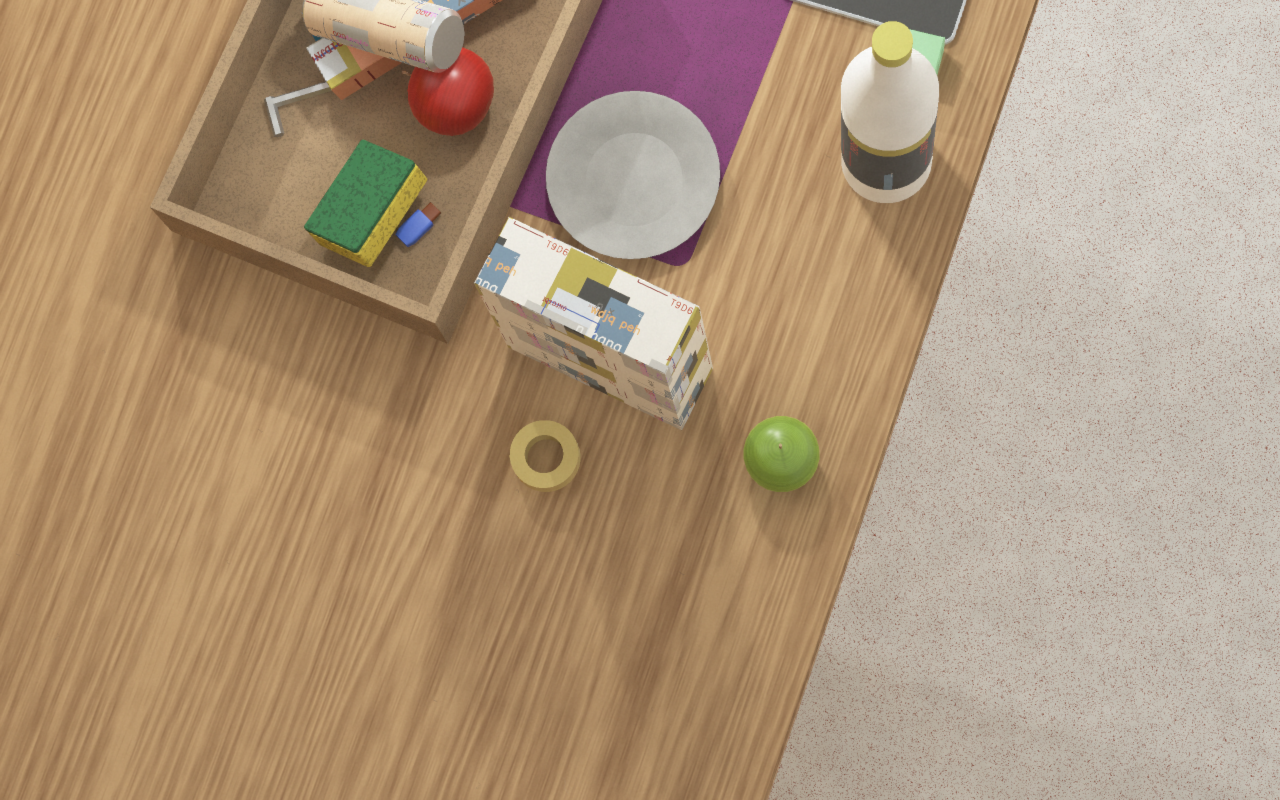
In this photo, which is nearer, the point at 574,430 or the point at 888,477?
the point at 574,430

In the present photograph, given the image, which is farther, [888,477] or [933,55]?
[888,477]

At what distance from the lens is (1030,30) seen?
310.4 centimetres

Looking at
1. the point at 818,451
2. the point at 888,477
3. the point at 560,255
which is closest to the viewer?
the point at 560,255

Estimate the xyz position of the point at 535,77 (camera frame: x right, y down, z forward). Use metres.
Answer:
(-0.086, -0.266, 2.270)

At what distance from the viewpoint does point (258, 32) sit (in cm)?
232.6

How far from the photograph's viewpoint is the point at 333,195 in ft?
7.54

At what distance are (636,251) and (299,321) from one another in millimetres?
291

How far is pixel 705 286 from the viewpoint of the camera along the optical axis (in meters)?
2.30

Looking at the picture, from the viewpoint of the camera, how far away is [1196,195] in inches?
120.12

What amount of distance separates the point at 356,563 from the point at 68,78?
0.50 meters

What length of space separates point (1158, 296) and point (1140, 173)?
0.465 feet

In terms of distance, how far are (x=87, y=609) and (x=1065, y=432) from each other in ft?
3.88

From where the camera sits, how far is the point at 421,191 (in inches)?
91.82

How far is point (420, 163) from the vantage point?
7.669 feet

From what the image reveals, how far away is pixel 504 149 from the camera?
7.411 ft

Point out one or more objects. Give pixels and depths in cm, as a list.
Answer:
- box (596,323): 207.6 cm
- plate (632,174): 232.1 cm

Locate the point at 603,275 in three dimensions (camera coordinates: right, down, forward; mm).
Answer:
(-28, -94, 2083)
